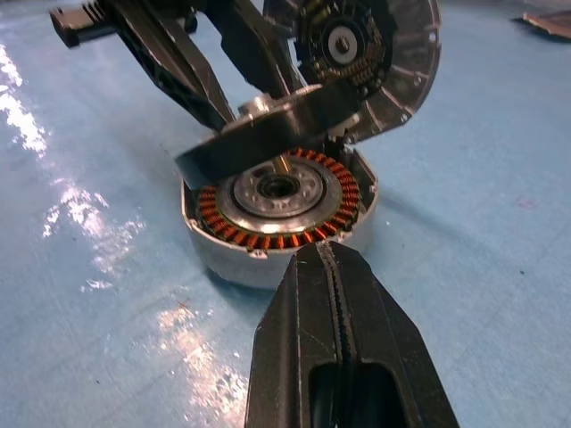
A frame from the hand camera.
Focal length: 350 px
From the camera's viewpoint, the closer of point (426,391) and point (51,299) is point (426,391).
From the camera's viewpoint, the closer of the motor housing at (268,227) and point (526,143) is the motor housing at (268,227).
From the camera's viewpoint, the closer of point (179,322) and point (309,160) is point (179,322).
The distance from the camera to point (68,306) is 17.0 centimeters.
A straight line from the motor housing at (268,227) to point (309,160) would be 5.4 centimeters long.
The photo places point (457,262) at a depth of 17.7 centimeters.
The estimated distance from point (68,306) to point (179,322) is 5.7 centimeters.
